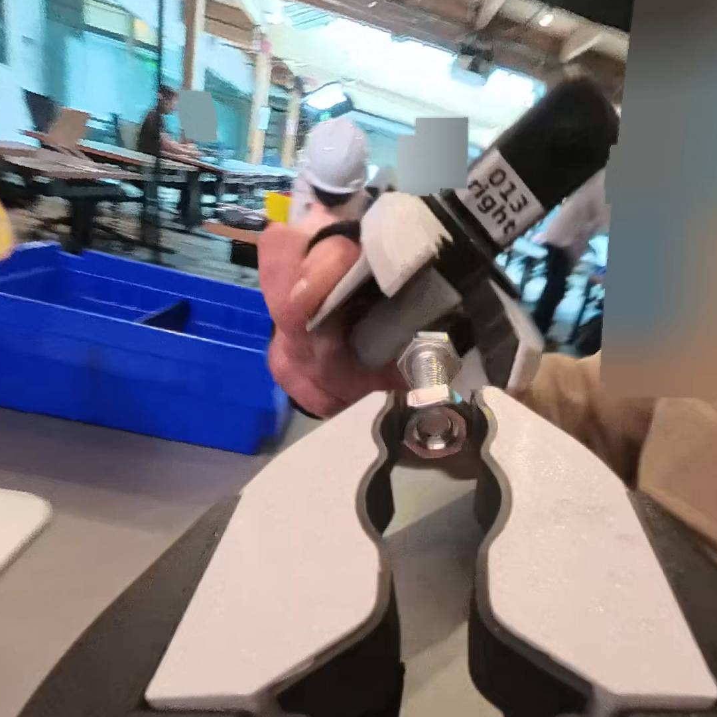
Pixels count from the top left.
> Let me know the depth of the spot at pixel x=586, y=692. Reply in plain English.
Looking through the camera, the spot at pixel x=586, y=692 is about 5.4 cm away.
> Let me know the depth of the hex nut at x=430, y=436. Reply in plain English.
Looking through the camera, the hex nut at x=430, y=436 is about 13.1 cm away.
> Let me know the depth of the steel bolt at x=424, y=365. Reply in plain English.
Looking through the camera, the steel bolt at x=424, y=365 is about 14.5 cm away.
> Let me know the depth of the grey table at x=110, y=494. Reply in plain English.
Looking through the camera, the grey table at x=110, y=494 is about 40.3 cm away.
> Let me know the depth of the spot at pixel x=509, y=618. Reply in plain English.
Looking through the camera, the spot at pixel x=509, y=618 is about 6.4 cm away.
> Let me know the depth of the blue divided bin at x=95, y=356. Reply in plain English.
Looking through the camera, the blue divided bin at x=95, y=356 is about 46.5 cm away.
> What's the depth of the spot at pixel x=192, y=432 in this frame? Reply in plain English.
From the viewpoint of this photo, the spot at pixel x=192, y=432 is 48.7 cm away.
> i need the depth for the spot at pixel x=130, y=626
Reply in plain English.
The depth of the spot at pixel x=130, y=626 is 7.1 cm.
